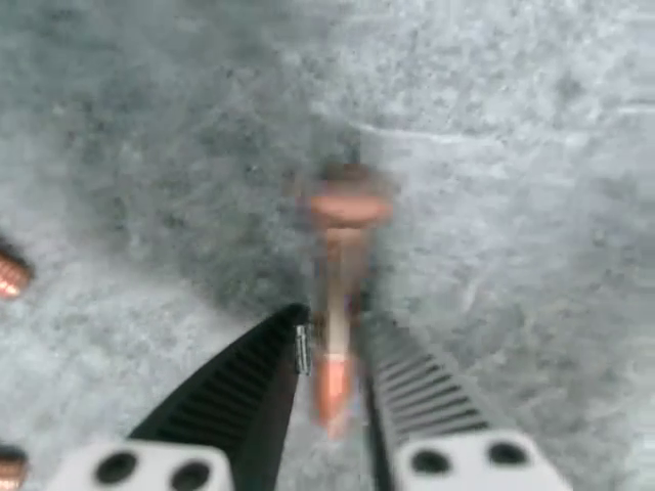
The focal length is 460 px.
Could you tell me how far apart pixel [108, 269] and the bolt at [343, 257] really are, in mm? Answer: 54 mm
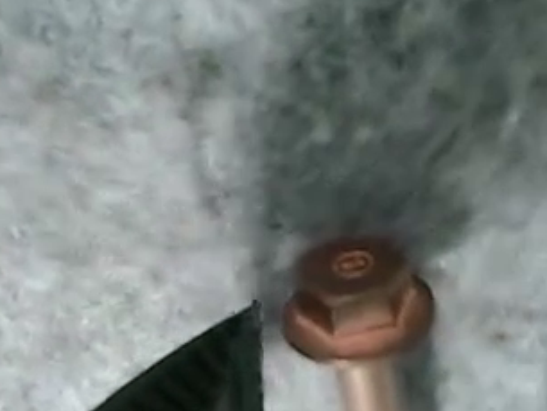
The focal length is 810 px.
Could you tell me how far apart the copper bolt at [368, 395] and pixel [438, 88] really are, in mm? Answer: 43 mm
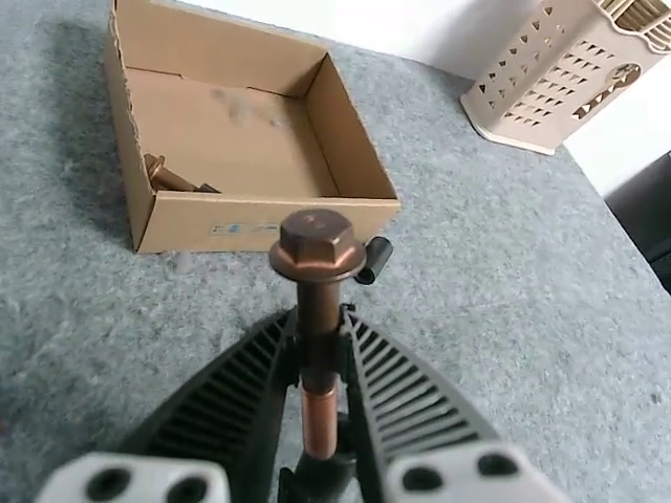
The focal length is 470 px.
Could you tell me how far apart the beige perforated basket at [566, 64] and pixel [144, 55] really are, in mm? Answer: 417 mm
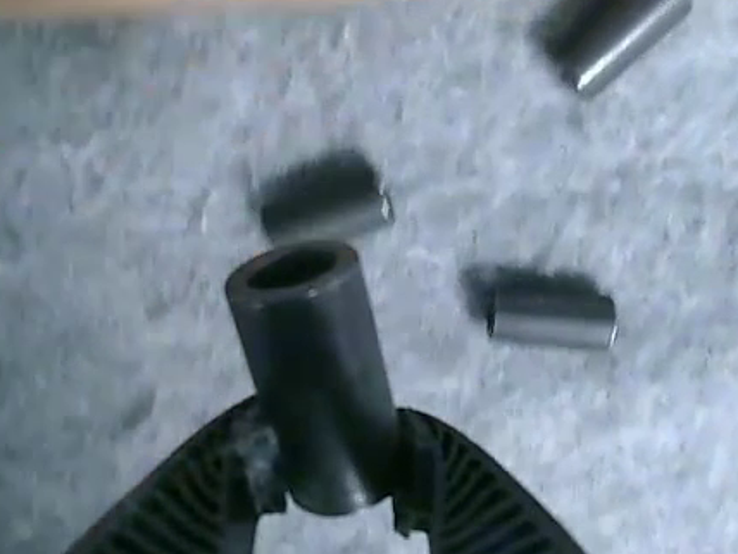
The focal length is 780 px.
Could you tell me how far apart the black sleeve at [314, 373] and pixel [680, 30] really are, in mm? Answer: 160 mm
